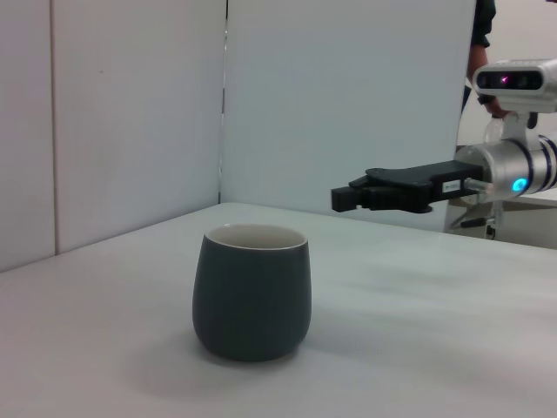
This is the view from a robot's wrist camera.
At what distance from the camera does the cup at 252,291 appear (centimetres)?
It's roughly 37.7 cm from the lens.
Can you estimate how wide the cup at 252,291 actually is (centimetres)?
About 8.9 cm, judging by the image.
